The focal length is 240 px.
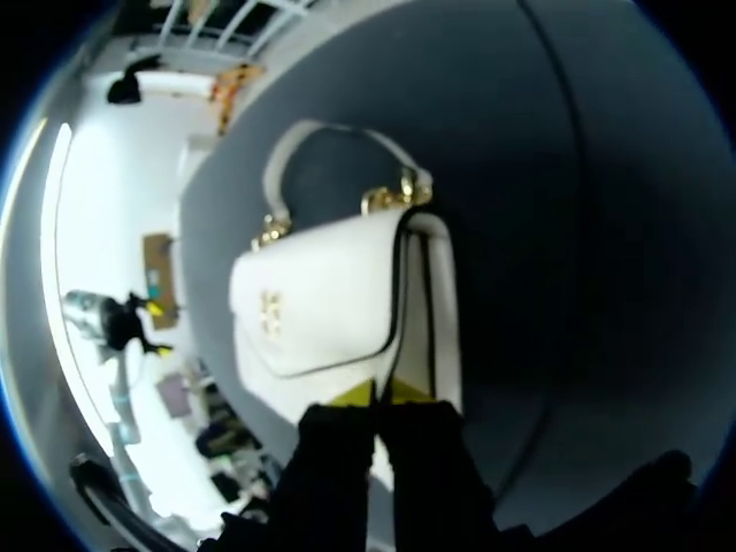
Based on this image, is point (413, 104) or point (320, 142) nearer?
point (413, 104)

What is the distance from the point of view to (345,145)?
0.163 metres

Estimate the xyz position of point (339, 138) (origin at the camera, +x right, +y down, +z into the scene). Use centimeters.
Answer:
(-3.1, -11.6, 16.6)

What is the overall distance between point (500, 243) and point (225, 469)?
13.252ft

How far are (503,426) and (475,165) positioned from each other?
15.1 cm

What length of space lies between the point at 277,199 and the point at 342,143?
0.096 metres

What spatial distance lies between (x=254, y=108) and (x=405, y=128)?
0.970ft

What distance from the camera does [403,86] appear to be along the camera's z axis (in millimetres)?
126

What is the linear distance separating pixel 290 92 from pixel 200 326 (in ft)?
2.344

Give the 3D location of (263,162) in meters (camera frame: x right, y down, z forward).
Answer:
(-0.137, -0.147, 0.243)

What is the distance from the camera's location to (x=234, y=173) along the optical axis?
31.0 cm

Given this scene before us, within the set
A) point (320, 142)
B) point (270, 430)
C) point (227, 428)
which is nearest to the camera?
point (320, 142)

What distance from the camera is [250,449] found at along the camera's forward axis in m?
2.516

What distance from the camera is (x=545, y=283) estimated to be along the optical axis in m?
0.099

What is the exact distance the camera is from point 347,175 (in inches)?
6.52

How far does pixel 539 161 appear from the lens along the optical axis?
0.296ft

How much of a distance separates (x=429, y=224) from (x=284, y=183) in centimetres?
16.8

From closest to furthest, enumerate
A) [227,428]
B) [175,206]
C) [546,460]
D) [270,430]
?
1. [546,460]
2. [270,430]
3. [175,206]
4. [227,428]

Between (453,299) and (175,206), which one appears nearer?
(453,299)

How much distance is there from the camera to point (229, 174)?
0.325m

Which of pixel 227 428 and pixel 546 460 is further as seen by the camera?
pixel 227 428

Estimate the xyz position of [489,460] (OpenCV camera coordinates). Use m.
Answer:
(0.075, 0.119, 0.123)

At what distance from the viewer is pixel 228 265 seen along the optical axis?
0.348m
